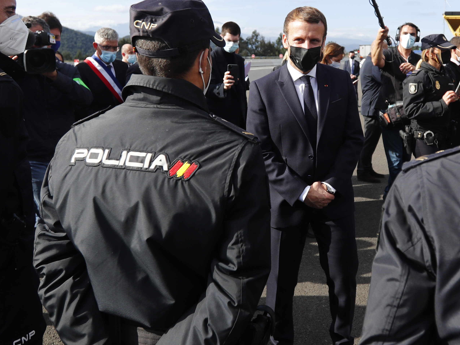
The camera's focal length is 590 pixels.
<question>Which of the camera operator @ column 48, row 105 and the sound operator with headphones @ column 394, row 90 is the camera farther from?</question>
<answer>The sound operator with headphones.</answer>
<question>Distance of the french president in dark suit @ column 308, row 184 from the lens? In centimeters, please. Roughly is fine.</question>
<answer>260 cm.</answer>
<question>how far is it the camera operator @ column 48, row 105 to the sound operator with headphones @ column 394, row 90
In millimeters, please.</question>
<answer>2828 mm.</answer>
